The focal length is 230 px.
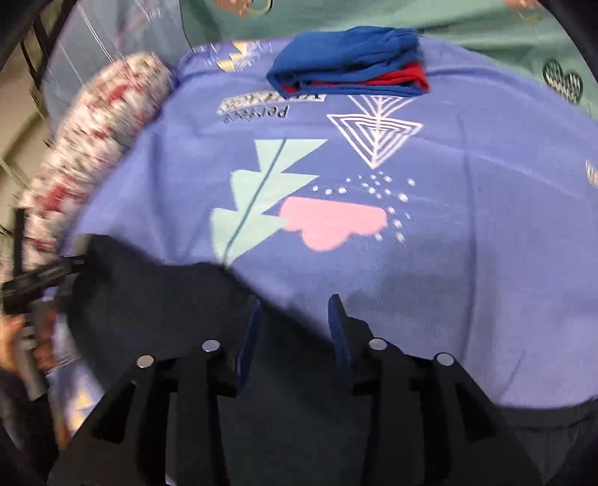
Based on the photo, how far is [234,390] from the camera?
0.063m

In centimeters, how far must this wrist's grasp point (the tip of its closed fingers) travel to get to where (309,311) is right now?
3.0

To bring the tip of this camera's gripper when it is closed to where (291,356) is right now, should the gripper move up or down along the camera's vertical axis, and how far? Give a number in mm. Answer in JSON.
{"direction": "down", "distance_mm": 32}

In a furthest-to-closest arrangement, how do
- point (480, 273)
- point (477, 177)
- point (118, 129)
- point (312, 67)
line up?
point (118, 129) > point (312, 67) > point (477, 177) > point (480, 273)

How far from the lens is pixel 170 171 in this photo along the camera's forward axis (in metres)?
0.280

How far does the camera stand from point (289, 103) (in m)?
0.256

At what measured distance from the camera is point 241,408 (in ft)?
0.379

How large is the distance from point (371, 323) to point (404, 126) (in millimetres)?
202

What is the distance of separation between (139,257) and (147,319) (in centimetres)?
6.8

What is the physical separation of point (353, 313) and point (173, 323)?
0.138 m

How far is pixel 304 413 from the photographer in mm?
105

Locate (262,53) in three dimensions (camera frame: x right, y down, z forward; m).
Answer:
(-0.070, -0.402, 0.358)

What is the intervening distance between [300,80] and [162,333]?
326 millimetres

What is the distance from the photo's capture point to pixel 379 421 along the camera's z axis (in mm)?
44

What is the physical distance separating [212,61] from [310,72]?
33.2 cm

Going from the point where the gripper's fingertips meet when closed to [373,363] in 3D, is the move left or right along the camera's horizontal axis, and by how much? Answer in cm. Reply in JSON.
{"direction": "right", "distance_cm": 2.7}

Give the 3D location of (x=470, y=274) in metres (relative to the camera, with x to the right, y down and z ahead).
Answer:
(0.129, 0.022, 0.133)

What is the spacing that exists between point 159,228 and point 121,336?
13.1 cm

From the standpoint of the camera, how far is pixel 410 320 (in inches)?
5.27

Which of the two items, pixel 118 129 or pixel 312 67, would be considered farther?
pixel 118 129

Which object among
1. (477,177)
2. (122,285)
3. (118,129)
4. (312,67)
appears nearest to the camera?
(477,177)

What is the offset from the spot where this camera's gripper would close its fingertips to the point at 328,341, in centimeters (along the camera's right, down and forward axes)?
(2.0, 2.7, 1.1)

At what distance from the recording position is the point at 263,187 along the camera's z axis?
221 millimetres

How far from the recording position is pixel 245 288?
0.560 feet

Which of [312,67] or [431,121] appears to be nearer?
[431,121]

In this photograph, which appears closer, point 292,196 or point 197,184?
point 292,196

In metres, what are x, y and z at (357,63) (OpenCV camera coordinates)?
(0.077, -0.227, 0.216)
